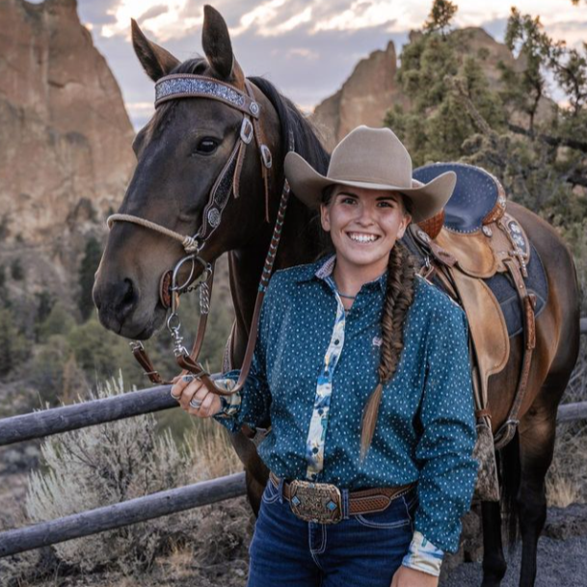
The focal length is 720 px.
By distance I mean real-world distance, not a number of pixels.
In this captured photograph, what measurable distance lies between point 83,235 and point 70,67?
2362 cm

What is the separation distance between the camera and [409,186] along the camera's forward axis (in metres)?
1.70

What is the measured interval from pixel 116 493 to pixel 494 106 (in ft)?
29.3

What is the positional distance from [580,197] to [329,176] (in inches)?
360

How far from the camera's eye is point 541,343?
2990mm

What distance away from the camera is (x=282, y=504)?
1719 mm

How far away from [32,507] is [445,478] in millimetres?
3571

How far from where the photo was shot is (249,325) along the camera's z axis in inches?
88.9

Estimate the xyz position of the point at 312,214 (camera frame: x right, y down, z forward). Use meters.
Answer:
(0.06, -0.24, 2.19)

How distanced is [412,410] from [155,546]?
2674mm

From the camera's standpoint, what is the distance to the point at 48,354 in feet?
76.6

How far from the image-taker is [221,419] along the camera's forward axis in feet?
6.11

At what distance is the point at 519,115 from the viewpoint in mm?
11977

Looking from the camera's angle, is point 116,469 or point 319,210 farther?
point 116,469

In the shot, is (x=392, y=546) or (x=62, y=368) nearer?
(x=392, y=546)

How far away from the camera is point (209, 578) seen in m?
3.57

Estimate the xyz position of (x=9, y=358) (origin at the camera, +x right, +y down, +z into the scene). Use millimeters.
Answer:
(-10129, 2301, 25547)

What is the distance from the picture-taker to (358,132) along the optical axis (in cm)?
175

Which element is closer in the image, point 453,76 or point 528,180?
point 528,180

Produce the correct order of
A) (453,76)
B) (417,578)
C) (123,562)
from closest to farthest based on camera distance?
(417,578) → (123,562) → (453,76)

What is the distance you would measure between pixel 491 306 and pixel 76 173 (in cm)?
6452

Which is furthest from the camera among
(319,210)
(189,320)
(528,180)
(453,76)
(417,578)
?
(189,320)

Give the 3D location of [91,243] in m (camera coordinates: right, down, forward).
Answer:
(-11.33, -2.81, 40.16)
